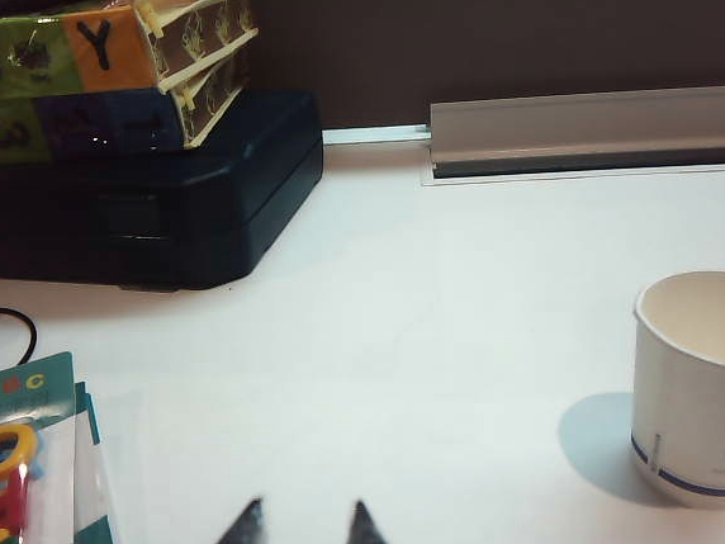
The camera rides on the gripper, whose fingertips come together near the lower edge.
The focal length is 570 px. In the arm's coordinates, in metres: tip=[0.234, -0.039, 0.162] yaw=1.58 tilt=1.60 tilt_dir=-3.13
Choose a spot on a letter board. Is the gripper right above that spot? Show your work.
Letter board: pixel (4, 495)
Where the gripper would land: below the image
Offset right in the image ≈ -0.148 m
Offset up in the image ≈ 0.103 m
Image right, in the arm's axes = (cos(yaw), sin(yaw)) = (cos(1.58), sin(1.58)) = (-0.009, 1.000)
Image up, in the arm's axes = (-sin(yaw), cos(yaw)) = (-1.000, -0.009)
Move = offset right × image right + offset up × image up = -0.148 × (-0.009, 1.000) + 0.103 × (-1.000, -0.009) = (-0.102, -0.149) m
New position = tip + move = (0.234, -0.039) + (-0.102, -0.149) = (0.132, -0.188) m
Distance to move = √((-0.102)² + (-0.149)²) = 0.181 m
Lined up (within 0.02 m)? 0.181 ≥ 0.02, so no
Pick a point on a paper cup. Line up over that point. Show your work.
Paper cup: pixel (701, 387)
Where the gripper would land: below the image
Offset right in the image ≈ 0.128 m
Offset up in the image ≈ 0.110 m
Image right, in the arm's axes = (cos(yaw), sin(yaw)) = (cos(1.58), sin(1.58)) = (-0.009, 1.000)
Image up, in the arm's axes = (-sin(yaw), cos(yaw)) = (-1.000, -0.009)
Move = offset right × image right + offset up × image up = 0.128 × (-0.009, 1.000) + 0.110 × (-1.000, -0.009) = (-0.111, 0.127) m
New position = tip + move = (0.234, -0.039) + (-0.111, 0.127) = (0.123, 0.088) m
Distance to move = √((-0.111)² + 0.127²) = 0.169 m
Lined up to begin with (within 0.02 m)? 0.169 ≥ 0.02, so no
